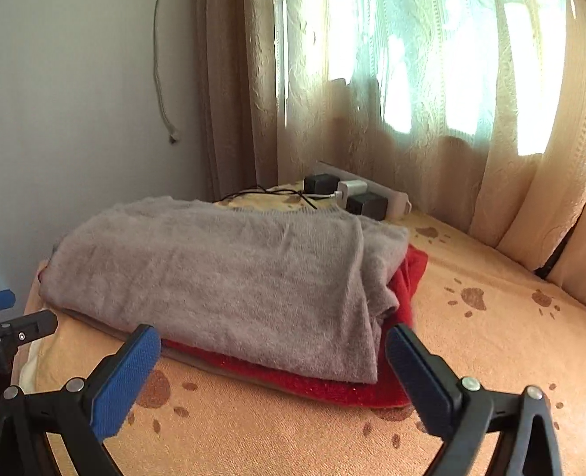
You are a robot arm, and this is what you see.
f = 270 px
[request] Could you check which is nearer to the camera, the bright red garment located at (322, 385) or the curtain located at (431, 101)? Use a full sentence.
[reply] Comparing how far the bright red garment located at (322, 385) and the curtain located at (431, 101) are from the camera, the nearer is the bright red garment.
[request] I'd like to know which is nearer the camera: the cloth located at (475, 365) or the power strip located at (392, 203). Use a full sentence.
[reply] Looking at the cloth located at (475, 365) and the power strip located at (392, 203), the camera sits closer to the cloth.
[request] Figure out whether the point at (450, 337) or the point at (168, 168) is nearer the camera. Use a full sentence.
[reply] Depth-wise, of the point at (168, 168) and the point at (450, 337), the nearer is the point at (450, 337).
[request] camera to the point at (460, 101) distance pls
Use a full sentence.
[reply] The image puts the point at (460, 101) at a depth of 0.352 m.
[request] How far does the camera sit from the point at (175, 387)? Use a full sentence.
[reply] From the viewpoint of this photo, the point at (175, 387) is 0.190 m away.
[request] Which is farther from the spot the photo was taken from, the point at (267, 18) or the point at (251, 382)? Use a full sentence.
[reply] As for the point at (267, 18) and the point at (251, 382), the farther away is the point at (267, 18).
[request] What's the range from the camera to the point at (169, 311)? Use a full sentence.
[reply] Seen from the camera, the point at (169, 311) lies at a depth of 0.215 m.
